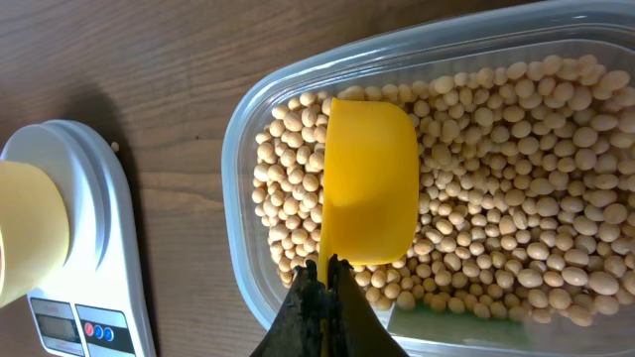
**Report the depth value at point (176, 327). In mm, please.**
262 mm.

**How far does point (58, 123) lie from the point of view of this shot, in mm?**
263 mm.

**Distance, point (182, 65) to point (176, 327), in mm?**
209 mm.

